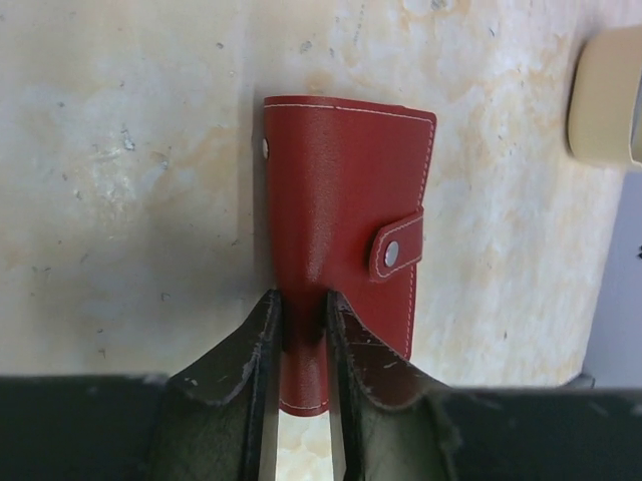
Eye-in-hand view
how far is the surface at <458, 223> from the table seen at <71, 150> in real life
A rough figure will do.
Best guess: 8 inches.
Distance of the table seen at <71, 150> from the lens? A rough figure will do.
Roughly 4 inches from the viewpoint.
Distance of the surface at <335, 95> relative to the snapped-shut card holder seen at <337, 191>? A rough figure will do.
About 2 inches apart.
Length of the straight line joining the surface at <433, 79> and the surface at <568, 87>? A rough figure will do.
It's about 8 inches.
